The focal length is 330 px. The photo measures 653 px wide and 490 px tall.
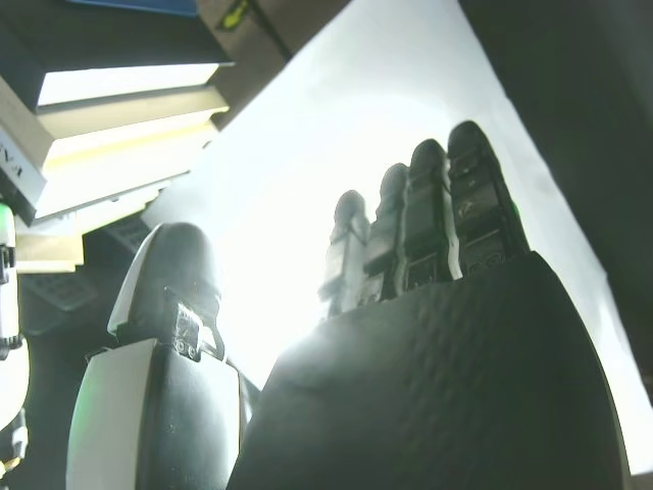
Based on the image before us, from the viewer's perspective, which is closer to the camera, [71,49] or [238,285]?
[71,49]

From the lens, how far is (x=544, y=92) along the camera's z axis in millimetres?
375

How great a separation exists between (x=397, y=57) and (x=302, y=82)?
0.397ft

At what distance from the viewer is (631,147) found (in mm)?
373

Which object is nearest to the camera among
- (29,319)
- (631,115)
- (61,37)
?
(61,37)

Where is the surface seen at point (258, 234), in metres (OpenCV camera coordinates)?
(-0.146, -0.042, 0.541)

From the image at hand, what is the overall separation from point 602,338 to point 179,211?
27.00 inches

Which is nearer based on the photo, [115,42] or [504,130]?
[115,42]

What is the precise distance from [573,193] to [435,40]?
0.25 m

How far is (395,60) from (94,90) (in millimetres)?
308

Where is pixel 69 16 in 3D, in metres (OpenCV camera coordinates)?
(-0.171, -0.150, 0.199)

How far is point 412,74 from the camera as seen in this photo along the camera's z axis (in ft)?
1.29

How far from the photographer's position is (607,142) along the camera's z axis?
37.8cm

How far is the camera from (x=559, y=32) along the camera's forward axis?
0.35 meters

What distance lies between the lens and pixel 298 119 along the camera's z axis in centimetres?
44.7

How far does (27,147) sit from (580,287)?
0.59 metres

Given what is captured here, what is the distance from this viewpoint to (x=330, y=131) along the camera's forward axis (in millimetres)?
443

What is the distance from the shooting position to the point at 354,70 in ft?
1.33

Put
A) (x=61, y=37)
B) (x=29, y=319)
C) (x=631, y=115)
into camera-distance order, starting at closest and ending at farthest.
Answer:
(x=61, y=37), (x=631, y=115), (x=29, y=319)

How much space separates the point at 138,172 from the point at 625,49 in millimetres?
496

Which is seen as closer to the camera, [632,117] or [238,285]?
[632,117]

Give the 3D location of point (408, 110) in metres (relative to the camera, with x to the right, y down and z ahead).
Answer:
(0.072, -0.182, 0.410)

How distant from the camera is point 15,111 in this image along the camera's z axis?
192mm
